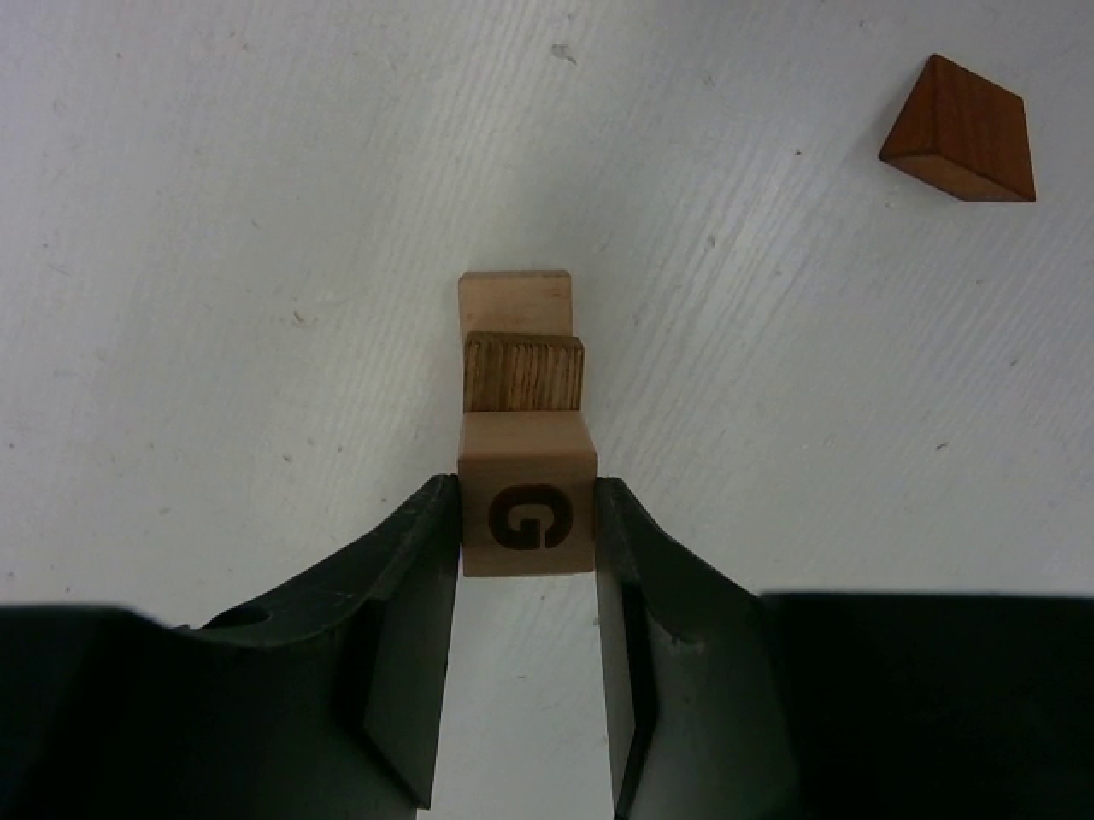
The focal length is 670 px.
Teleop here, how wide is the pale plank so I can set the jaws? Probably around 17 millimetres.
Teleop here, how wide is the reddish-brown wedge so I can set the jaws? Probably around 36 millimetres.
closer one? the lettered block / the pale plank The lettered block is nearer.
Can u tell how long the pale plank is I make the pale plank about 30 millimetres.
